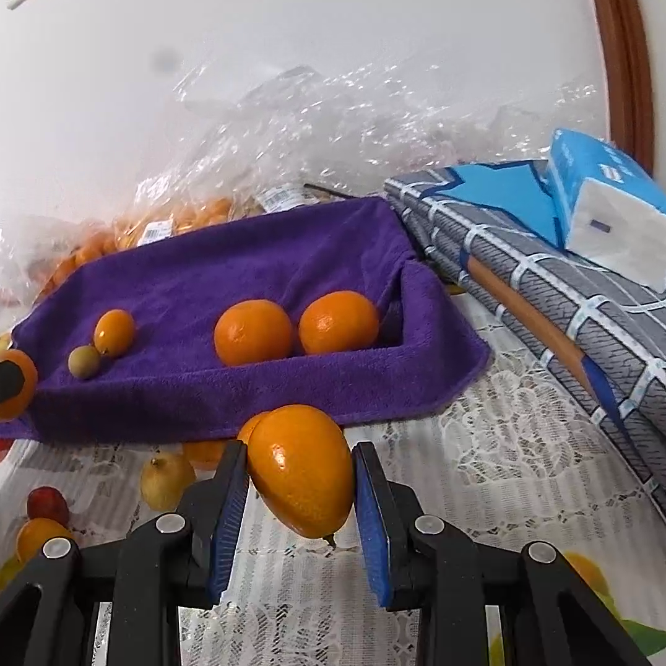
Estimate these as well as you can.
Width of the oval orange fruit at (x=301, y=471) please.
2.9 centimetres

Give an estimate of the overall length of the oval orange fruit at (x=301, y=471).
4.1 centimetres

